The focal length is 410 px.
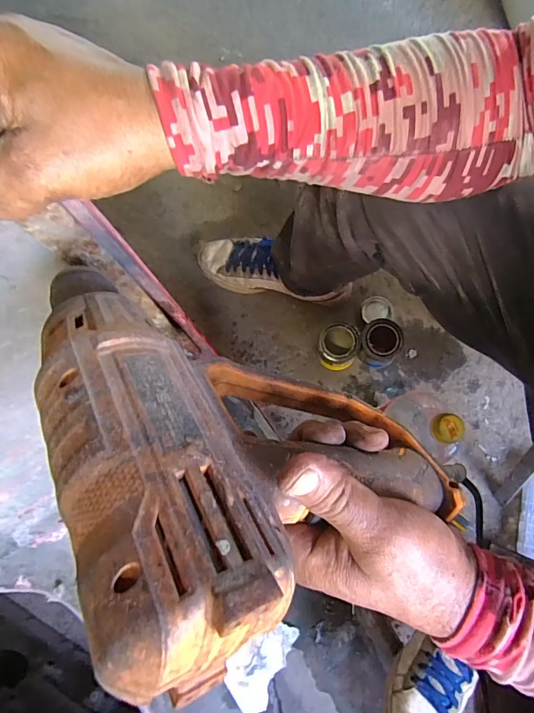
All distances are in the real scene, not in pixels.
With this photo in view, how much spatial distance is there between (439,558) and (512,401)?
0.637 m

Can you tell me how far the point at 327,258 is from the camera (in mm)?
493

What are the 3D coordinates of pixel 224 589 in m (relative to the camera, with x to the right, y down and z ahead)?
(-0.010, 0.070, 0.129)

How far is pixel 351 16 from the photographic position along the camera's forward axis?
916mm

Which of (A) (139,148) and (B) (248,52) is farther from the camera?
(B) (248,52)

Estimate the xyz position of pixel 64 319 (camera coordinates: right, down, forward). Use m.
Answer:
(-0.098, -0.020, 0.231)

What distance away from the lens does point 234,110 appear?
0.679 ft

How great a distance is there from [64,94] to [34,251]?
0.127 m

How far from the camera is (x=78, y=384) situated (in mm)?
191

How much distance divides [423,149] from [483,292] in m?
0.153

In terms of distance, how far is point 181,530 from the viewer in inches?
5.65

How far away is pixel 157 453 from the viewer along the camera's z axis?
16.4cm

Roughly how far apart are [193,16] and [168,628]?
120.2cm

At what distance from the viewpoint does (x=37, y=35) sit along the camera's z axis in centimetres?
20.5

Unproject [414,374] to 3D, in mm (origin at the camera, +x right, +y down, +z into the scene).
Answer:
(284, 32, 729)

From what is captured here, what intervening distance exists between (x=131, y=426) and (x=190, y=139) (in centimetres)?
13.8

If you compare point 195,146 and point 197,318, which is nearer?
point 195,146

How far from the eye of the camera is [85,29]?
3.284 feet

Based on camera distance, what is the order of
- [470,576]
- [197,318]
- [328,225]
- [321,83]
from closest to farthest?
[470,576], [321,83], [328,225], [197,318]

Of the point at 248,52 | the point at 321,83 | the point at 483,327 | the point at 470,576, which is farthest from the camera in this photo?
the point at 248,52

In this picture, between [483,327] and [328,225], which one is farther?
[328,225]

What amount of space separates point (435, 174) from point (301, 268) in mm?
316

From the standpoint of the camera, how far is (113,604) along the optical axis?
0.137 m
